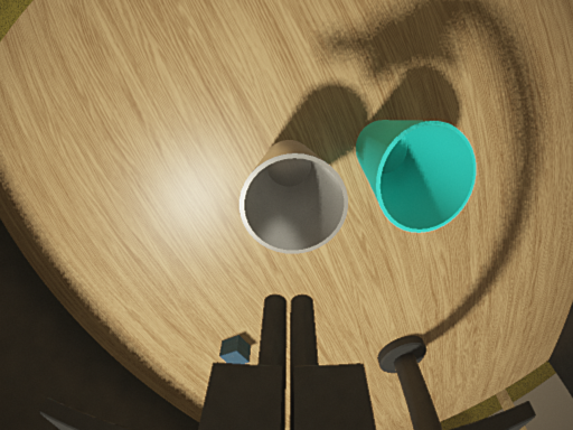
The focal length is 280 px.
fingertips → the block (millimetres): 328
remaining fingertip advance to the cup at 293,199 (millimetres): 180
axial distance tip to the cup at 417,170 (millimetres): 185
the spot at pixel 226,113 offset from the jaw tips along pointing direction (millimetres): 215
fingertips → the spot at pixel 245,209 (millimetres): 110
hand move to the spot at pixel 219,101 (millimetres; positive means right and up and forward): (-70, 58, 215)
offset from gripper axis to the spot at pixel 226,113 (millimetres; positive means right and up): (-64, 45)
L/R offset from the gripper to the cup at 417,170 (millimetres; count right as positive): 131
